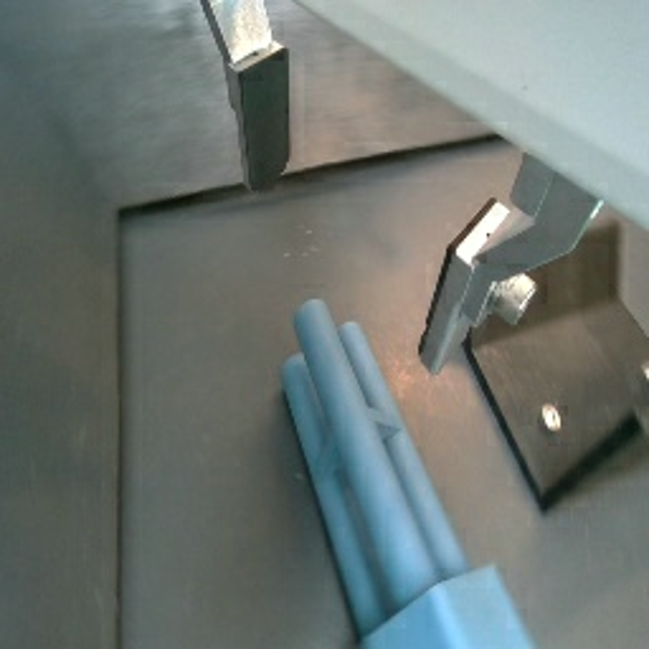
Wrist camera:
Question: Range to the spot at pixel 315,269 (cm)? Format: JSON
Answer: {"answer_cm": 27.6}

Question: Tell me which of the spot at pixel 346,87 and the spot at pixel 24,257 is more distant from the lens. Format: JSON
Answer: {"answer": "spot at pixel 346,87"}

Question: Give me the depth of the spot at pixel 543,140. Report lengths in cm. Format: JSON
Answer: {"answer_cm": 6.2}

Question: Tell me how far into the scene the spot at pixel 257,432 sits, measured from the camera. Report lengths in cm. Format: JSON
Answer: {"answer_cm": 21.9}

